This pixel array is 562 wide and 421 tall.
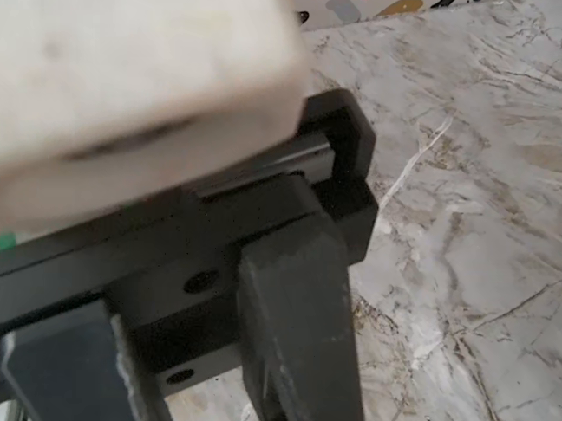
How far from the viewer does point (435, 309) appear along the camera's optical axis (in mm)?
439

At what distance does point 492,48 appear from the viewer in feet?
1.95

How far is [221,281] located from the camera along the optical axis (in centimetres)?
12.2

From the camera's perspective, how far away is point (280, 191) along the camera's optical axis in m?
0.13

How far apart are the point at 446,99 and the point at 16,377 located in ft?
1.70

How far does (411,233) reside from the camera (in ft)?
1.58

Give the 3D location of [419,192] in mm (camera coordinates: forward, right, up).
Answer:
(503, 121, 14)

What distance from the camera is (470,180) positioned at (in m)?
0.50

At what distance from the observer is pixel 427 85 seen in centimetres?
57.6

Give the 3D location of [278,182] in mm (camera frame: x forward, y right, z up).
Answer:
(129, 0, 6)

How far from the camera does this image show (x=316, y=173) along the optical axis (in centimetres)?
13.8

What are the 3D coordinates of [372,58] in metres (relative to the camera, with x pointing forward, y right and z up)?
(0.609, 0.097, 0.148)

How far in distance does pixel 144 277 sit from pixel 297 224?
3.2 centimetres

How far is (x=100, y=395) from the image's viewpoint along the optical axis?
0.10 m

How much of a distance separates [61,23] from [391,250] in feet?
1.45
